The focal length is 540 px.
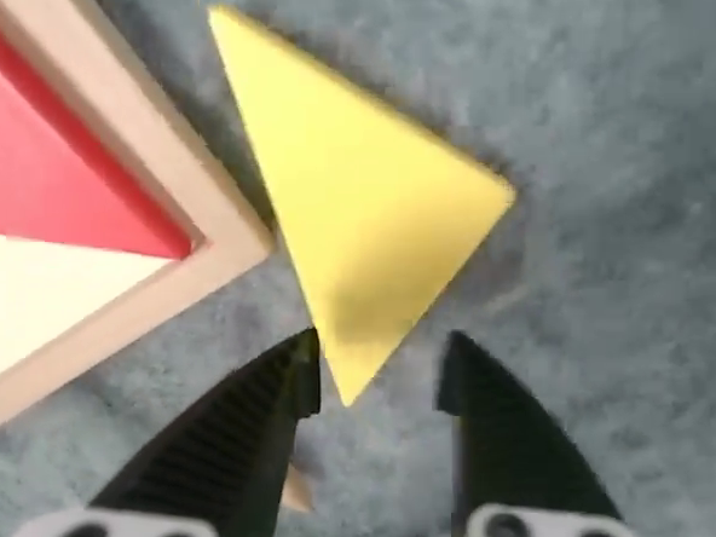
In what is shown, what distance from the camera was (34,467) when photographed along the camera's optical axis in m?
0.165

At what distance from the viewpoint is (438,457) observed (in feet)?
0.525

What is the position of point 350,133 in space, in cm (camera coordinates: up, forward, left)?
(2.7, 10.8, 0.2)

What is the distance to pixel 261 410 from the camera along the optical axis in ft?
0.328

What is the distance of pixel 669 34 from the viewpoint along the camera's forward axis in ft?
0.347

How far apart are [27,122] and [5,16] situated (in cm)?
2.0

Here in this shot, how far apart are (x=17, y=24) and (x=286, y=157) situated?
5.5 cm

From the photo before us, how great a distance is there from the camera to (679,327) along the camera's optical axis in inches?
5.37

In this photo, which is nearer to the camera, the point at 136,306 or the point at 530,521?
the point at 530,521

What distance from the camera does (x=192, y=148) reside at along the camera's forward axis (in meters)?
0.111

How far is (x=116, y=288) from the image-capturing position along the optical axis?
134 mm

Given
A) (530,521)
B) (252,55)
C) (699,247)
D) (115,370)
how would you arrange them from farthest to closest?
1. (115,370)
2. (699,247)
3. (252,55)
4. (530,521)

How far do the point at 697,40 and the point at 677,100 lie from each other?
0.039ft

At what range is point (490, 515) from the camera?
75 mm

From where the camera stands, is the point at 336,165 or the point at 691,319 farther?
the point at 691,319

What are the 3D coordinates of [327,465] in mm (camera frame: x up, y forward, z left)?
(-58, 163, 9)

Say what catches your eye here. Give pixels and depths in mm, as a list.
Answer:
- yellow triangle (354, 202): 115 mm

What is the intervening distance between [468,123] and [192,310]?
0.268ft
